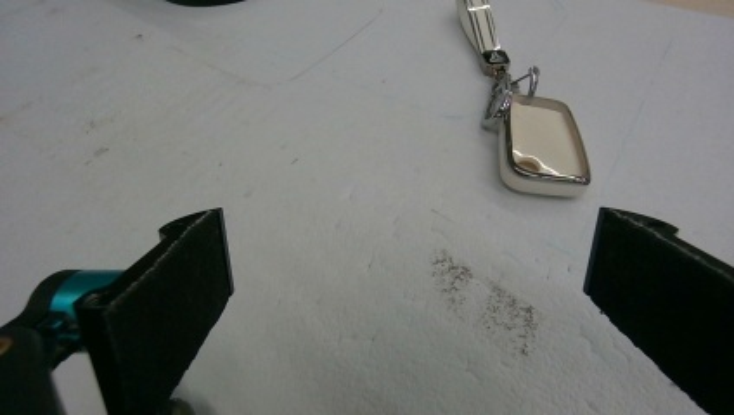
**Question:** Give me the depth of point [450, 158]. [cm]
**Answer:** 20.7 centimeters

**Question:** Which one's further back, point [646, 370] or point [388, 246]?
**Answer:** point [388, 246]

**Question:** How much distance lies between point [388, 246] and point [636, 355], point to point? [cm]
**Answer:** 10.5 centimeters

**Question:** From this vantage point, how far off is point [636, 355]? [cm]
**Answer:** 14.0 centimeters

